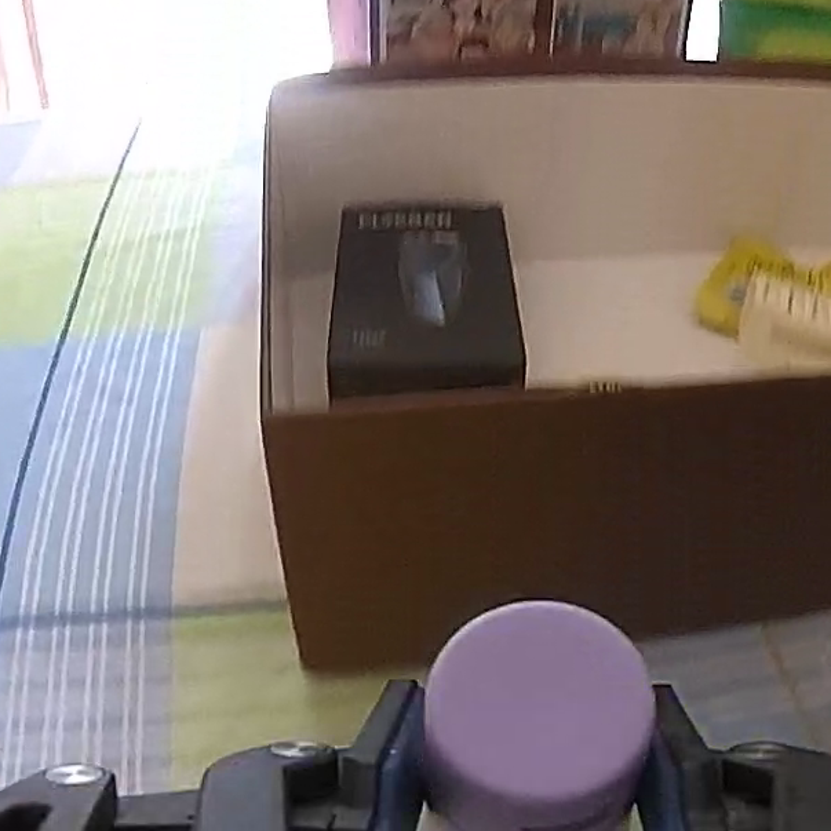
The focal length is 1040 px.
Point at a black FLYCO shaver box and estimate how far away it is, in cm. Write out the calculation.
Position in the image: (421, 276)
Edges: (332, 304), (515, 292)
Apparent span = sqrt((515 - 332)^2 + (304 - 292)^2) = 183 px
True span: about 7.7 cm
Depth = focal length * true span / apparent span = 1040 * 7.7 / 183 = 43.8 cm
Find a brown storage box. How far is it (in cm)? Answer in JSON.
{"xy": [711, 494], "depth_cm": 31.5}
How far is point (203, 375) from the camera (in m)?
0.46
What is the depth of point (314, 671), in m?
0.35
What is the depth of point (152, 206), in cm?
55.7
